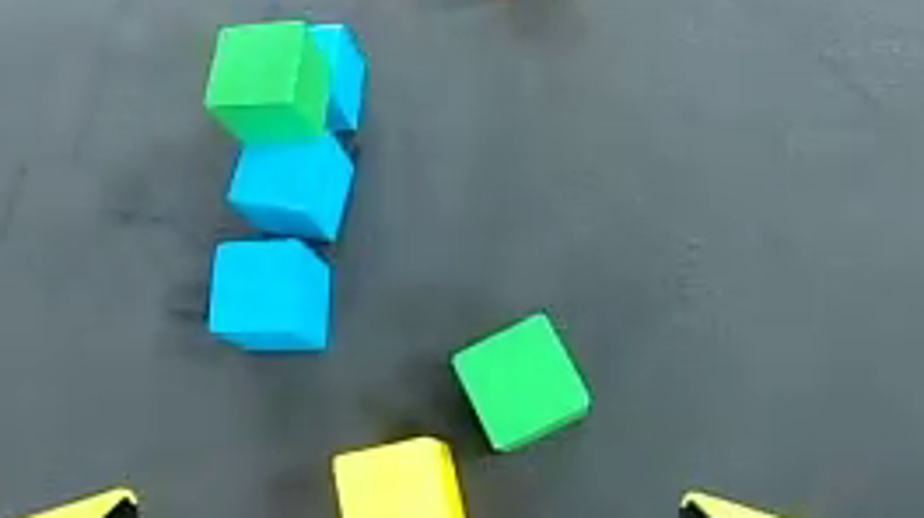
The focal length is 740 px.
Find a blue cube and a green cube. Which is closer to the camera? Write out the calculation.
Blue cube: pixel (274, 281), depth ≈ 22.9 cm
Green cube: pixel (523, 379), depth ≈ 20.1 cm
Depths: 20.1 < 22.9
Answer: green cube
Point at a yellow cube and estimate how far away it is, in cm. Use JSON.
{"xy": [397, 491], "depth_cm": 19.7}
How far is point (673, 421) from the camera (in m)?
0.214
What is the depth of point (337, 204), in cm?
25.5
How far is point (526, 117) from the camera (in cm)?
26.1
